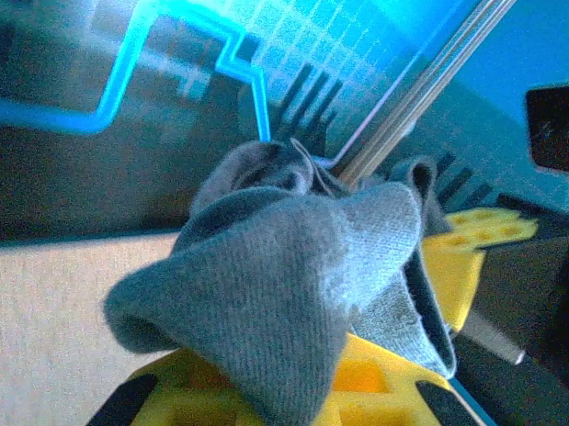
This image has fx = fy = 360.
pixel (x=385, y=93) camera depth (centimeters) ... 64.8
farthest of pixel (x=536, y=248) and pixel (x=153, y=24) ... pixel (x=153, y=24)
depth at pixel (x=41, y=195) (centimeters) ... 36.5
pixel (x=3, y=184) depth estimate (centimeters) ... 33.0
depth at pixel (x=163, y=241) (centimeters) ... 50.1
range to pixel (x=245, y=384) (centimeters) ... 5.3
line length pixel (x=245, y=384) to pixel (x=385, y=93) (centimeters) ... 67.0
pixel (x=153, y=24)–pixel (x=41, y=195) distance (centimeters) ... 20.8
